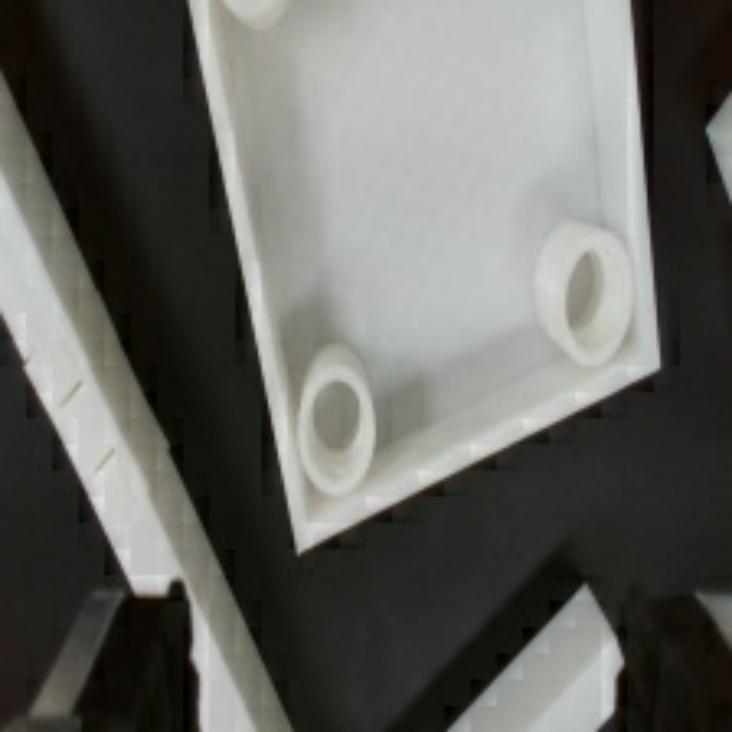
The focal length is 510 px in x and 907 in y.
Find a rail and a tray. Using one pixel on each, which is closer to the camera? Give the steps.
Rail: at (99, 426), depth ≈ 20.8 cm
Tray: at (426, 197), depth ≈ 23.1 cm
Comparison: 20.8 < 23.1
Answer: rail
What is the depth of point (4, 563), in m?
0.24
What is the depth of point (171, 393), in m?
0.23
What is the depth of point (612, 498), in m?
0.26
